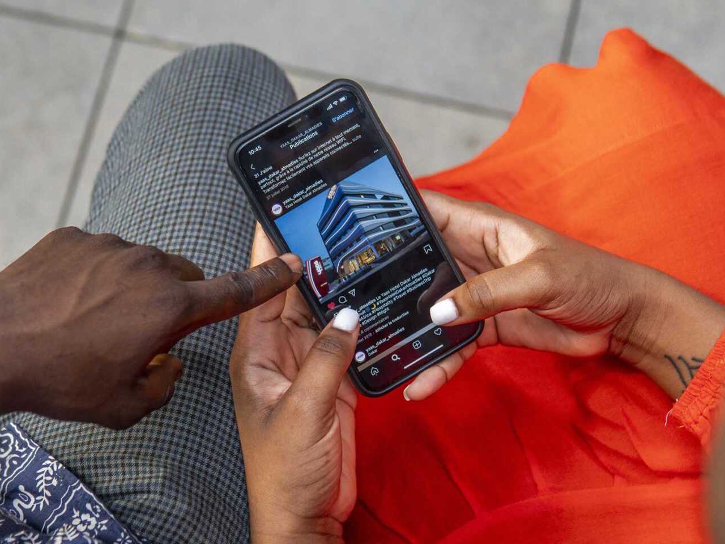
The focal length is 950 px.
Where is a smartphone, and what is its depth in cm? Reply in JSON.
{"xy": [354, 230], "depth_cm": 45.2}
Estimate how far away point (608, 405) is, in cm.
45.2
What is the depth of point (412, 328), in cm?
46.4
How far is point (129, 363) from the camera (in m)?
0.39
